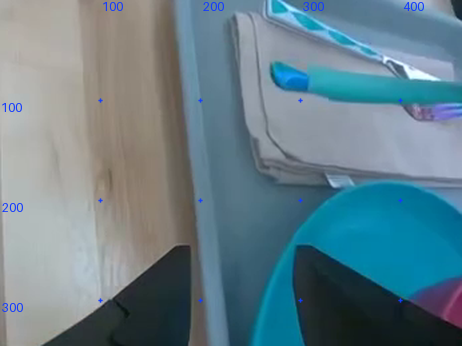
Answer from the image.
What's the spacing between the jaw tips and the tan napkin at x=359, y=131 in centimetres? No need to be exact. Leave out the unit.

24

